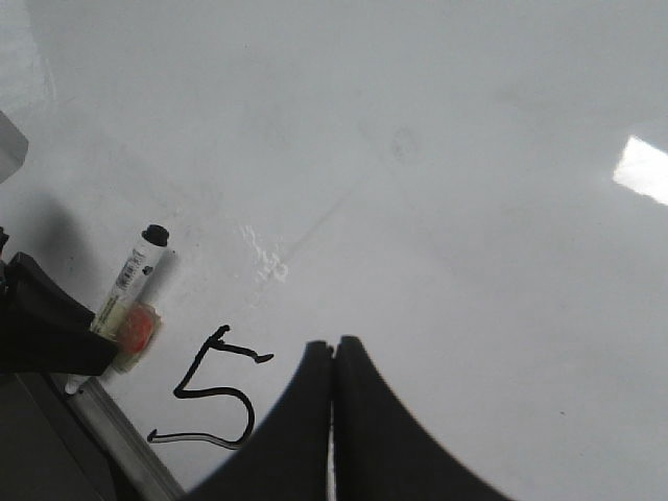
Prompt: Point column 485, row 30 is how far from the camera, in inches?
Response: Measured from the camera, point column 485, row 30 is 11.4 inches away.

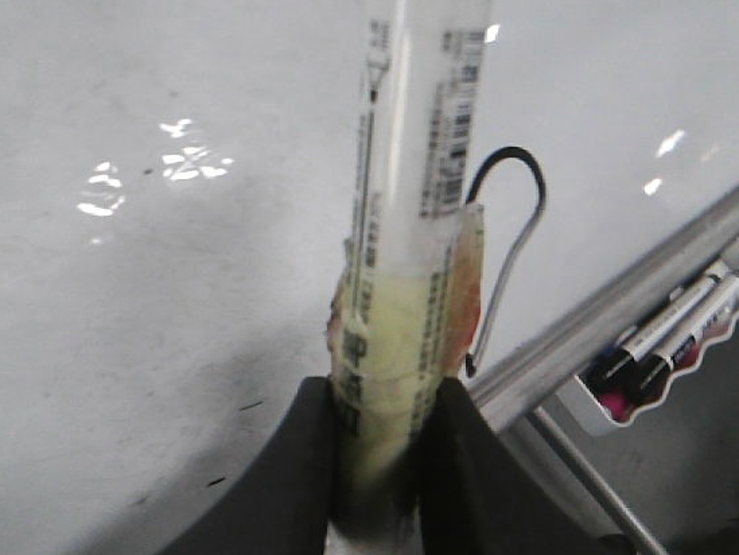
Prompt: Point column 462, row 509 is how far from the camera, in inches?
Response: Measured from the camera, point column 462, row 509 is 3.1 inches away.

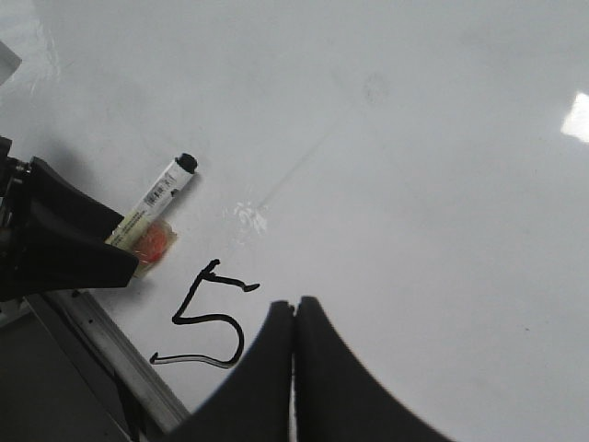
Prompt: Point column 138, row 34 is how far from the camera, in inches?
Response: Measured from the camera, point column 138, row 34 is 14.6 inches away.

